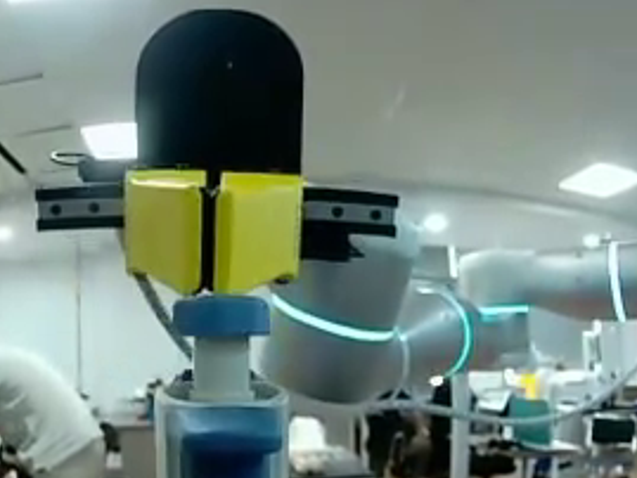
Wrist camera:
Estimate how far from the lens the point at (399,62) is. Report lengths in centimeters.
251.6 centimeters

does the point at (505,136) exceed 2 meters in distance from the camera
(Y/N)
Y

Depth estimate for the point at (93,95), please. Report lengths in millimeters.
2476 millimeters

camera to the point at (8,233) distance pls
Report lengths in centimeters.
413.6 centimeters

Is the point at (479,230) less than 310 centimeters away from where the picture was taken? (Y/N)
N

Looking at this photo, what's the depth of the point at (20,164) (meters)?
3.065 meters

